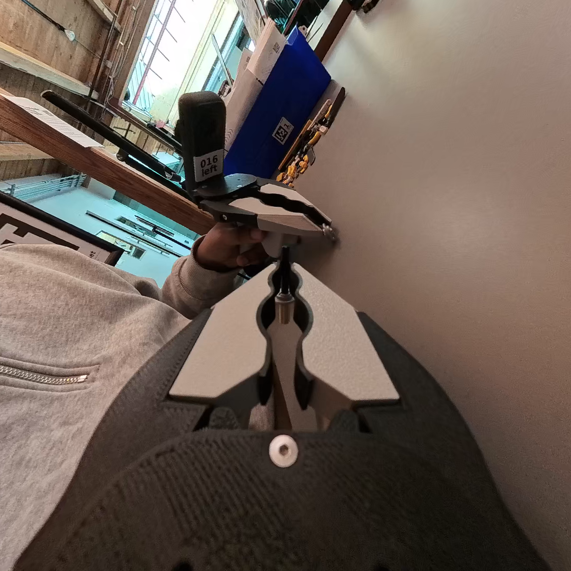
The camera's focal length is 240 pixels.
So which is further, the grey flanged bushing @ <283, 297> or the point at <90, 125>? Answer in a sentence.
Out of the grey flanged bushing @ <283, 297> and the point at <90, 125>, the one further from the camera is the point at <90, 125>.

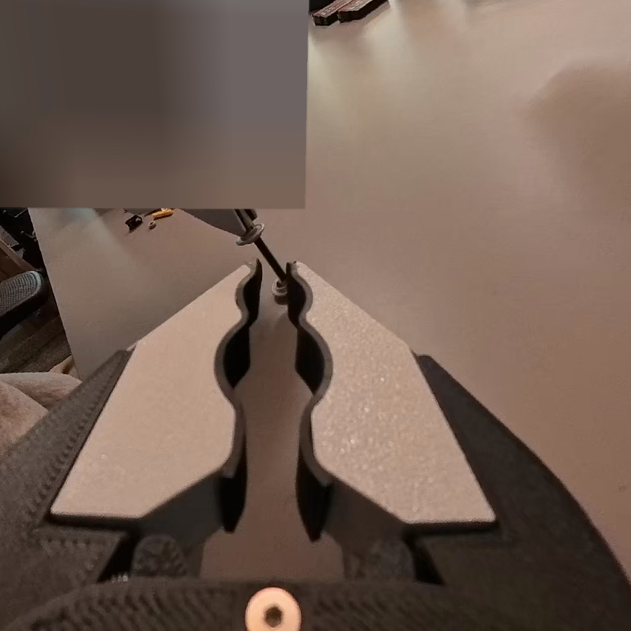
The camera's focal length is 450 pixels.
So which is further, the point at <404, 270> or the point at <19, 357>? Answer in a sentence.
Out of the point at <404, 270> and the point at <19, 357>, the one further from the camera is the point at <19, 357>.

